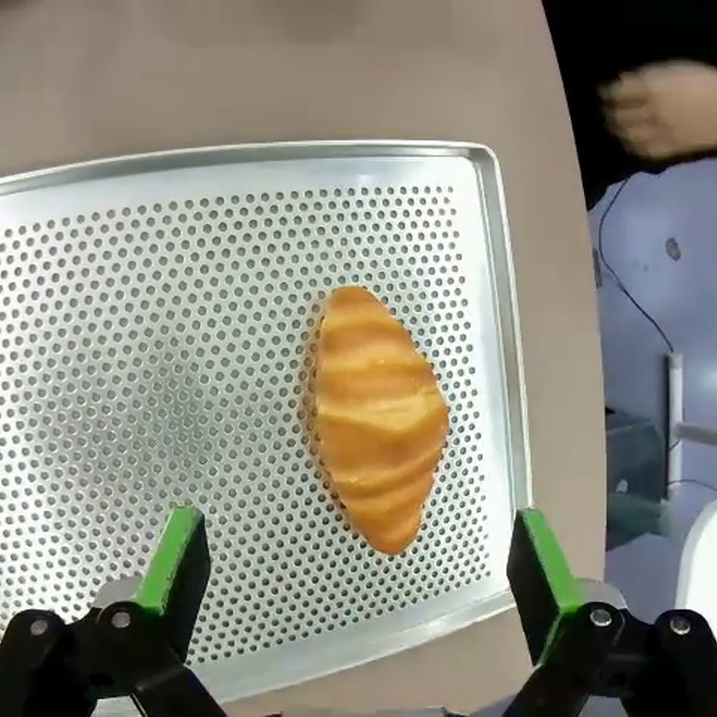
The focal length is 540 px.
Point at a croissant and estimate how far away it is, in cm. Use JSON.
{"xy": [378, 417], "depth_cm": 25.3}
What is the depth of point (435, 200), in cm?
31.3
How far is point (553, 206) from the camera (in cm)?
34.3
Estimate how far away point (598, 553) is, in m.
0.38
